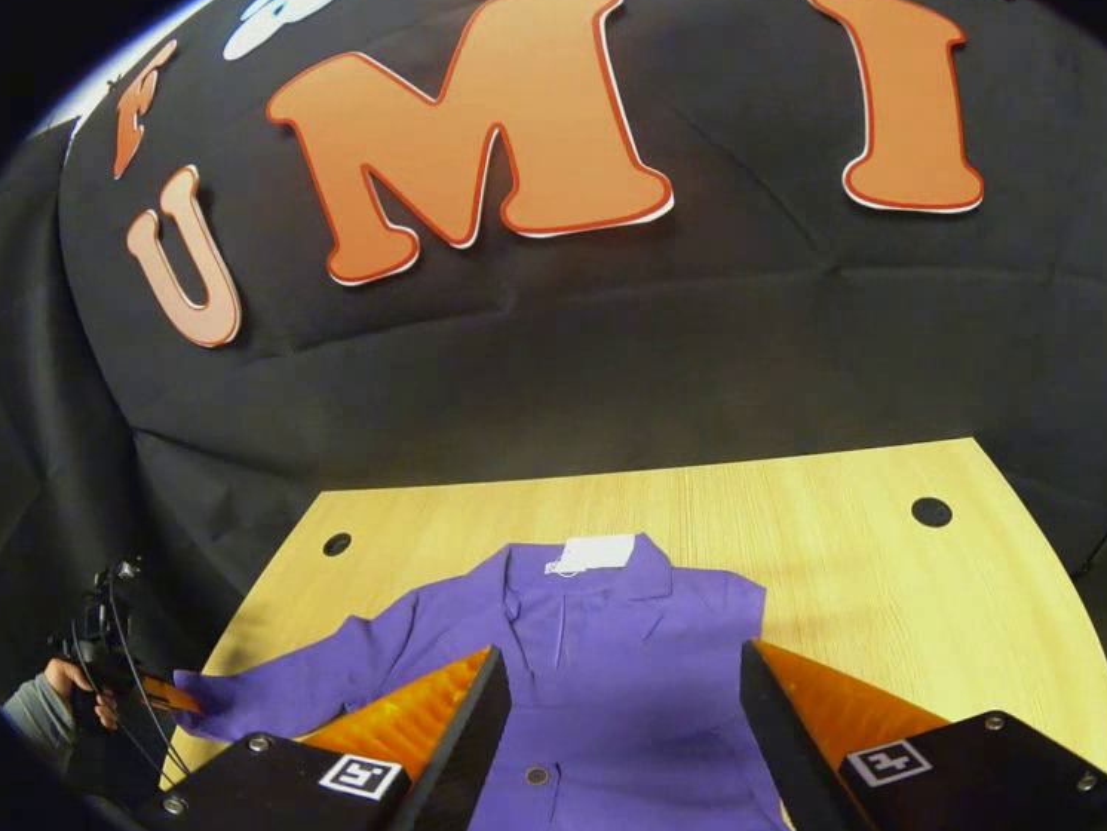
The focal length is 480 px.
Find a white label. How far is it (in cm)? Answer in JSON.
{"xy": [595, 551], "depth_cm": 54.6}
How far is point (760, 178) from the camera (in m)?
0.333
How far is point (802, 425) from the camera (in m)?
0.578
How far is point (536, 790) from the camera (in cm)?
29.1
